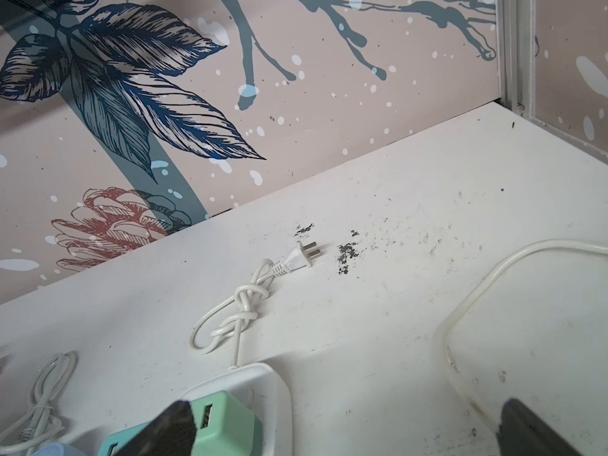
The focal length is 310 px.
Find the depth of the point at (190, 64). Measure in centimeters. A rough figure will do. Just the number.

49

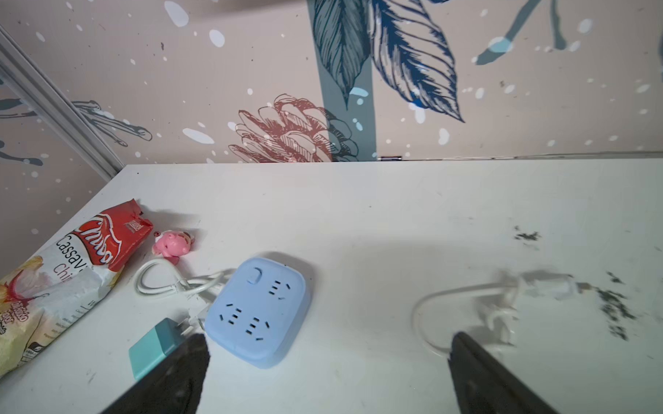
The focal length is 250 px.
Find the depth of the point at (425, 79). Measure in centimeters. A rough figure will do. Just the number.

37

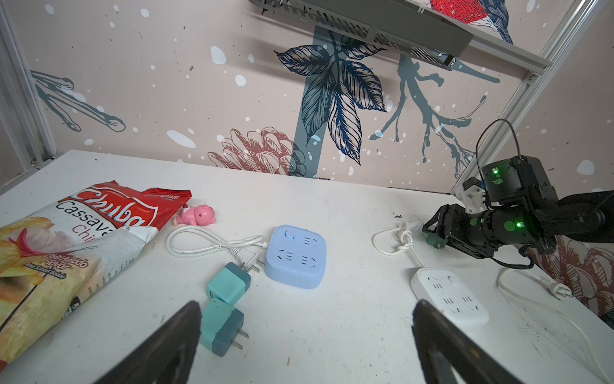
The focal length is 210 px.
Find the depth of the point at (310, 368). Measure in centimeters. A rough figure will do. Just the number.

26

